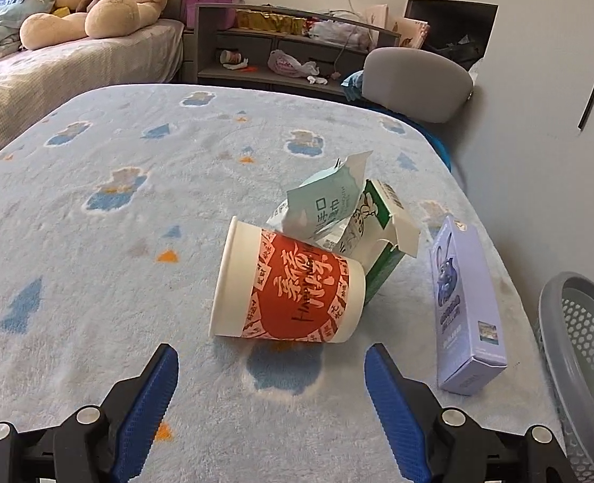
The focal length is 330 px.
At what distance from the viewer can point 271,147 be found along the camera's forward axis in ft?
1.33

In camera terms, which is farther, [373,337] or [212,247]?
[212,247]

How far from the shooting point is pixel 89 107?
461 mm

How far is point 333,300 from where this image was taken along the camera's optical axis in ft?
0.57

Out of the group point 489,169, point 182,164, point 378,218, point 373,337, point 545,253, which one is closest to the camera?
point 378,218

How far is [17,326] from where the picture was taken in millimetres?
162

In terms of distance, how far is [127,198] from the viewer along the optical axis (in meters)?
0.28

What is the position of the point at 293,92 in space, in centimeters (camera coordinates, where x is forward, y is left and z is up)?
(128.8, 0.8, 63.0)

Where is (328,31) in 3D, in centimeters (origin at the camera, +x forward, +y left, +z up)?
(140.5, -17.8, 106.6)

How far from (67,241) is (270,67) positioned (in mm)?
1344

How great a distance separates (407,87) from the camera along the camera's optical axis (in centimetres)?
87.8

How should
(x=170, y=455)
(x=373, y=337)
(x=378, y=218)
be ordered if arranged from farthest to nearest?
(x=373, y=337), (x=378, y=218), (x=170, y=455)

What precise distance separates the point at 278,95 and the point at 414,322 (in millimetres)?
510

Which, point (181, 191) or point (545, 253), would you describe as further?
point (545, 253)

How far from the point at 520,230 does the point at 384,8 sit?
1220 millimetres

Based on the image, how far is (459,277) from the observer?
21.8cm

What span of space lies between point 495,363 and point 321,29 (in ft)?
5.60

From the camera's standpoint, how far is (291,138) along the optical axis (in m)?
0.43

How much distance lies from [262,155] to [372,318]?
24.2cm

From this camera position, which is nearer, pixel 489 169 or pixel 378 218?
pixel 378 218

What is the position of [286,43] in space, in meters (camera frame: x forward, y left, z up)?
(1.388, 0.034, 0.965)

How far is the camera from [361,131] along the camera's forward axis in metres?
0.51

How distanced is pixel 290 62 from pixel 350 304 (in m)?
1.31
